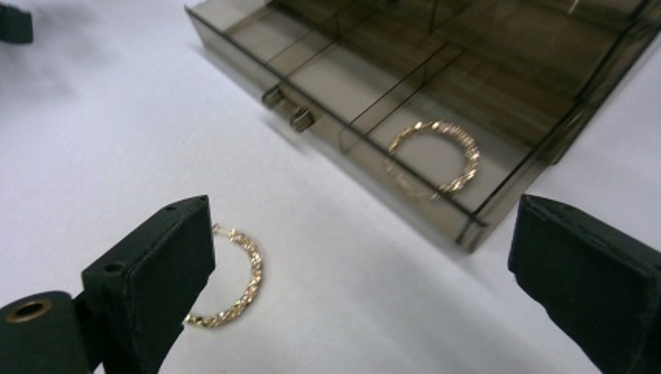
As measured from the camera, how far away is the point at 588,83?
126mm

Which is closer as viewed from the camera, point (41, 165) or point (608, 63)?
point (608, 63)

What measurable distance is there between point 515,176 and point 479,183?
0.030 metres

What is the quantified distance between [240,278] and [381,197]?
0.245 feet

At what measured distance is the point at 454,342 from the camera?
12.7 cm

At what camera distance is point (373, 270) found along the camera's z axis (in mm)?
146

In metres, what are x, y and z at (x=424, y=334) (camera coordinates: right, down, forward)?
(0.036, 0.057, 0.130)

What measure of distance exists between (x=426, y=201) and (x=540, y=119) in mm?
71

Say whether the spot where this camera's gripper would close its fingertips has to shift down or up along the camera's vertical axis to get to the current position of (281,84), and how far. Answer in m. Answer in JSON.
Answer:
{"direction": "up", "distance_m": 0.060}

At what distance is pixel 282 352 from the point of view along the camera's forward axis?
0.433ft

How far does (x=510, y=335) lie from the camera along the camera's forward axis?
12.6cm

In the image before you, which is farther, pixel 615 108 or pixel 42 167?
pixel 42 167

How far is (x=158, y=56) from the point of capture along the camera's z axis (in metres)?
0.250

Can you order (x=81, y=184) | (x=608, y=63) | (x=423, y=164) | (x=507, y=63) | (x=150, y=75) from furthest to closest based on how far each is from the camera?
(x=150, y=75)
(x=81, y=184)
(x=423, y=164)
(x=507, y=63)
(x=608, y=63)

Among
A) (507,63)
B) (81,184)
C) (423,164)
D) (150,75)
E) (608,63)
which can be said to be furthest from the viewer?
(150,75)

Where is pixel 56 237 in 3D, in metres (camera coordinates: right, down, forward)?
(-0.141, 0.026, 0.173)

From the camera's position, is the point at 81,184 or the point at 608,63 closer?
the point at 608,63

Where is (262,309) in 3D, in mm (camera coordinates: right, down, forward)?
(-28, 52, 142)

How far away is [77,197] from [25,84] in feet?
0.443

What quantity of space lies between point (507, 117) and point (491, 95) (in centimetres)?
1.4

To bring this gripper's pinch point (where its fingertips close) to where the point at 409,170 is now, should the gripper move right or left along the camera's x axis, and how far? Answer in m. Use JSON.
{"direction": "right", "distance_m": 0.023}

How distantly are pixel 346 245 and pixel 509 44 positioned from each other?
109 mm

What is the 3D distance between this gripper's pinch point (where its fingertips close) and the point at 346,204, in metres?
0.052

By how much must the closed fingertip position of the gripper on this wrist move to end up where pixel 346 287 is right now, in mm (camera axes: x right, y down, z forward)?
(-2, 36, 30)

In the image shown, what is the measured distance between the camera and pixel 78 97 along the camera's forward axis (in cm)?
23.5

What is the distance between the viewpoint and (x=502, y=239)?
5.76 inches

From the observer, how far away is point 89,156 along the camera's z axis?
0.202 meters
